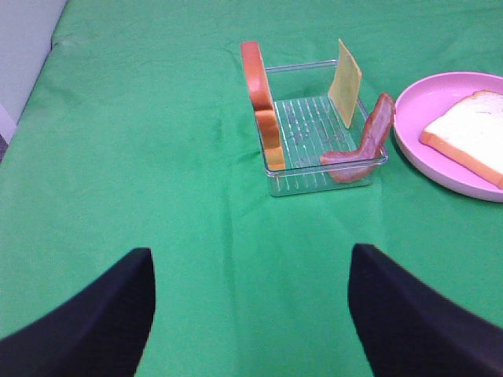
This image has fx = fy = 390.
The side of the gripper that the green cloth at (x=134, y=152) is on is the left.
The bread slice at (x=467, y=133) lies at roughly 45.7 centimeters from the camera.
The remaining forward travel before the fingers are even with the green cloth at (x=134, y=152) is 37.8 centimeters.
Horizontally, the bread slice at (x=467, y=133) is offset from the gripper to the right.
